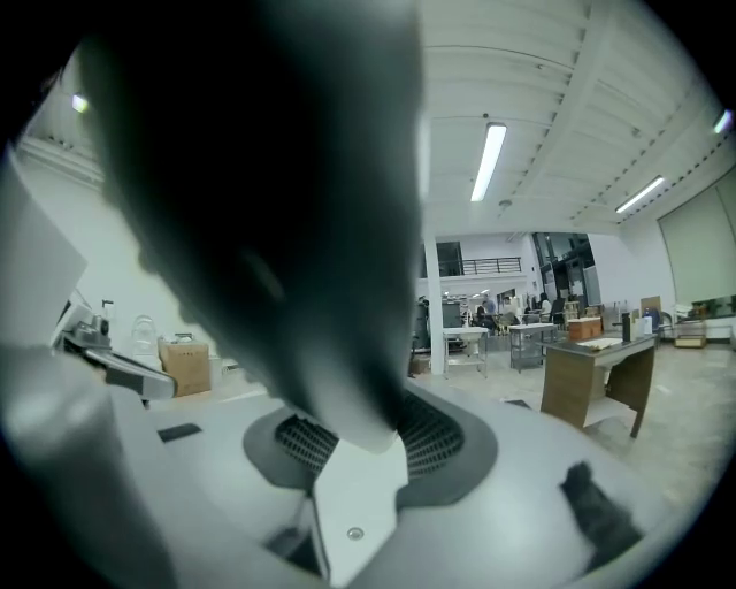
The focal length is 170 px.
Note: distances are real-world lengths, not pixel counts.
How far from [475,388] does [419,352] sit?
4.543ft

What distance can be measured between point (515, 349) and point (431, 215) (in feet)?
9.88

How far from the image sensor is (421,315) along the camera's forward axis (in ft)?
11.58

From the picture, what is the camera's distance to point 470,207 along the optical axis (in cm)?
277.6

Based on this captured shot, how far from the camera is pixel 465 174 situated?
2.02m

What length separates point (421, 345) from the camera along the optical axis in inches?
134.85

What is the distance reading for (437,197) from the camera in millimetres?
2609

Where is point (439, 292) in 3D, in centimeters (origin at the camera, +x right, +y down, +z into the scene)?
(127.7, -2.9, 310.8)

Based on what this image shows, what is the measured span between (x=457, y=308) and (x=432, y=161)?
107.73 inches

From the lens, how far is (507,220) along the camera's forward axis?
2868 millimetres

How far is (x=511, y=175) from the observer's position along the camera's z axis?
1.85m

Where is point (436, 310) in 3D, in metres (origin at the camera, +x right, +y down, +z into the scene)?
(1.196, 0.288, 3.068)

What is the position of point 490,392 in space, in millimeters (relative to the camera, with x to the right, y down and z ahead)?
(1615, 1337, 1898)

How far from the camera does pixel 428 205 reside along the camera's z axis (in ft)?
9.32

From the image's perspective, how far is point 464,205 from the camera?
274.3 cm
